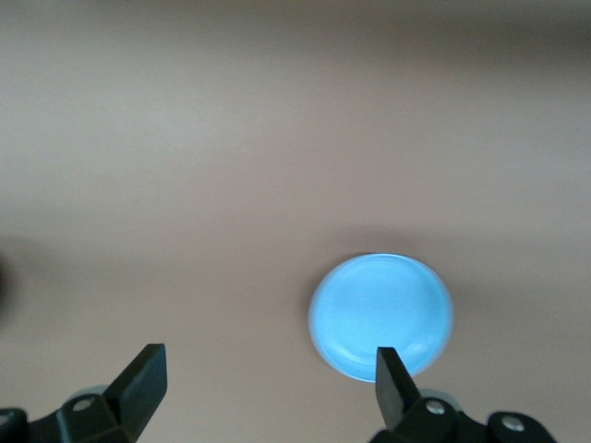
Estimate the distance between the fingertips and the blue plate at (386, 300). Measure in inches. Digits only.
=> 15.9
